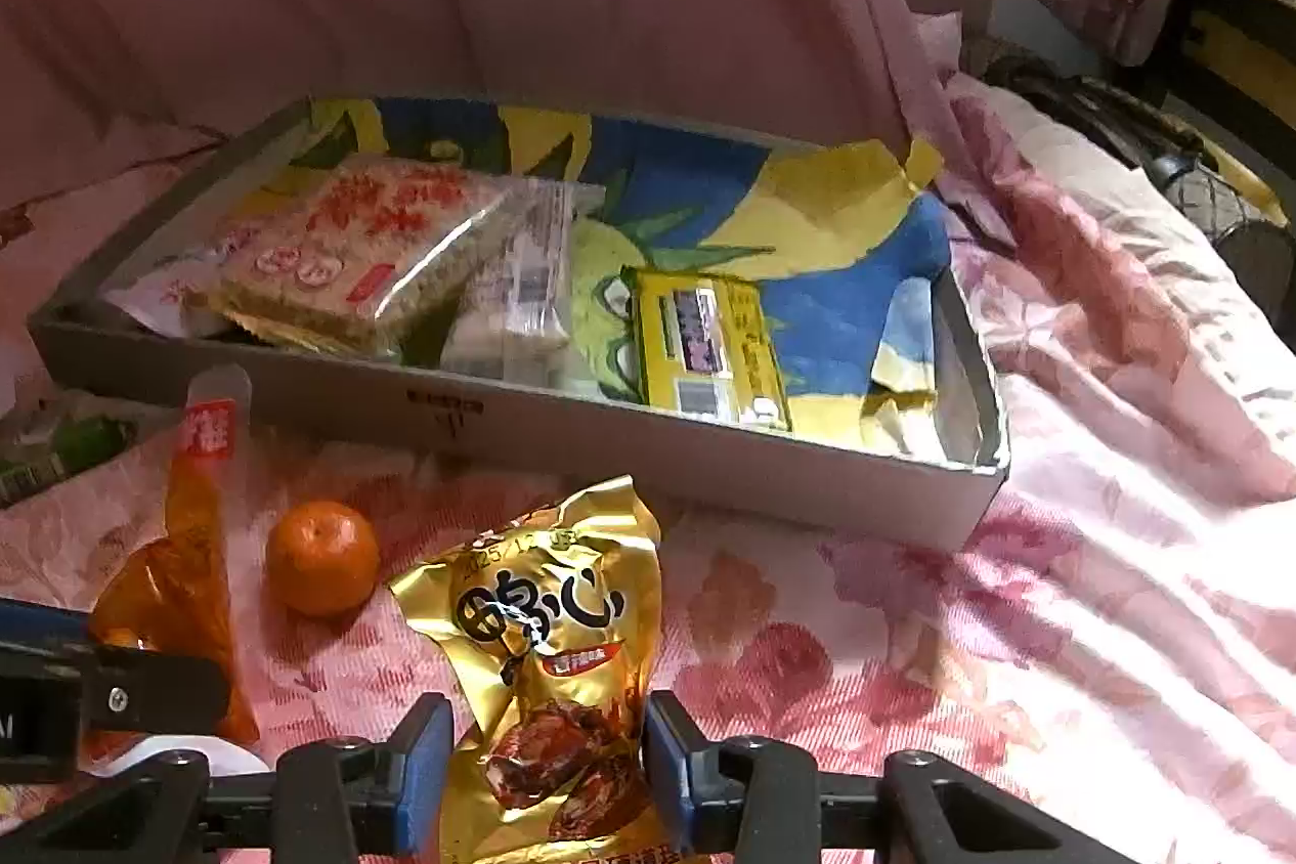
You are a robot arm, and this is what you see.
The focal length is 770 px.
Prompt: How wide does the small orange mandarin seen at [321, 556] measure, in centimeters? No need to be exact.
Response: Best guess: 3 cm.

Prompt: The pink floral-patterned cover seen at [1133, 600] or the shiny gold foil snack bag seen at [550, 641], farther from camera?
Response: Probably the pink floral-patterned cover.

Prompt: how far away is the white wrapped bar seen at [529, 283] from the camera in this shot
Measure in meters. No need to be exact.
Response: 0.25 m.

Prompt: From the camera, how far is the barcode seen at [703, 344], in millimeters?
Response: That's 263 mm.

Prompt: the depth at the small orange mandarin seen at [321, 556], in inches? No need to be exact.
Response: Close to 8 in.

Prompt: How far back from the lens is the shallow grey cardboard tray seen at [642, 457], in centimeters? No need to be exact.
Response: 22 cm or so.

